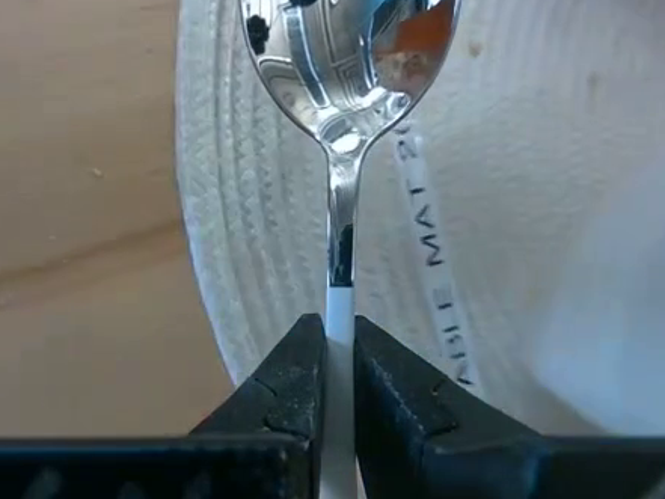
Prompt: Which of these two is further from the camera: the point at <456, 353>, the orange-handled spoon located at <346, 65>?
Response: the point at <456, 353>

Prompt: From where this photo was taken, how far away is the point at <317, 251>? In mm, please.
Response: 127 mm

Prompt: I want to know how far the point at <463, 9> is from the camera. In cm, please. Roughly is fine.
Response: 14 cm

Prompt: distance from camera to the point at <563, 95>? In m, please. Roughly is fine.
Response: 0.15 m

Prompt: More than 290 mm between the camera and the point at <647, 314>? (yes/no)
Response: no

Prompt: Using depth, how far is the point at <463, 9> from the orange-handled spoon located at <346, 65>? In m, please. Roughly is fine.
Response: 0.07 m

